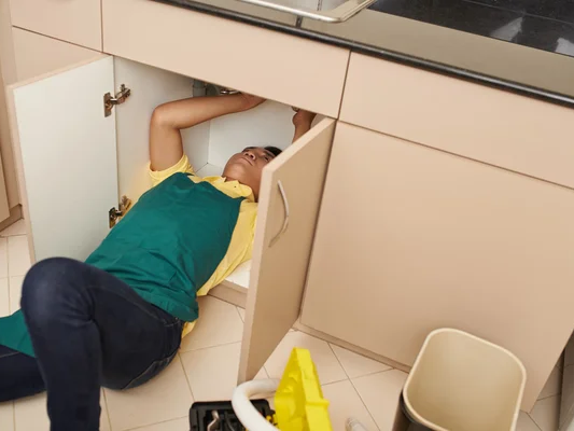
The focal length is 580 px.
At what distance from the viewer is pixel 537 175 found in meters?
1.13

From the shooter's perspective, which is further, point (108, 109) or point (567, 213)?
point (108, 109)

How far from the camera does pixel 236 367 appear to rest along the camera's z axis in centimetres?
152

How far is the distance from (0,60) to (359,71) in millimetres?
1024

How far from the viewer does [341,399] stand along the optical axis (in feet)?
4.85

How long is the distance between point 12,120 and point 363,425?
1.06 metres

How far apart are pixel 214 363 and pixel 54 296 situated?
2.05ft

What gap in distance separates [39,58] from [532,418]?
5.16ft

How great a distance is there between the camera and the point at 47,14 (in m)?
1.40

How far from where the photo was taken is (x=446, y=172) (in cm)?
120

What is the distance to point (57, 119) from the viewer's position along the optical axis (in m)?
1.31

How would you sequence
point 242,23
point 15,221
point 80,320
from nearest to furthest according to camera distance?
point 80,320, point 242,23, point 15,221

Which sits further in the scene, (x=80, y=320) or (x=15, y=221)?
(x=15, y=221)

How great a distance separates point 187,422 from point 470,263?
29.5 inches

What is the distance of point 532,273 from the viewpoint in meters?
1.24

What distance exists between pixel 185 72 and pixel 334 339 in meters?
0.83

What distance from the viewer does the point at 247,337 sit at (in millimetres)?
1186

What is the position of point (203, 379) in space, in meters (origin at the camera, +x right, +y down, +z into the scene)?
(-0.21, 0.42, 1.47)

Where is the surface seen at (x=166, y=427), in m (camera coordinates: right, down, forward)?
(-0.28, 0.49, 1.34)

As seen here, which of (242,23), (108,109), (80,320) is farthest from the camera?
(108,109)

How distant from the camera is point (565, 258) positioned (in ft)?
3.92

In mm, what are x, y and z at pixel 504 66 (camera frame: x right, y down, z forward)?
(420, -288, 1120)
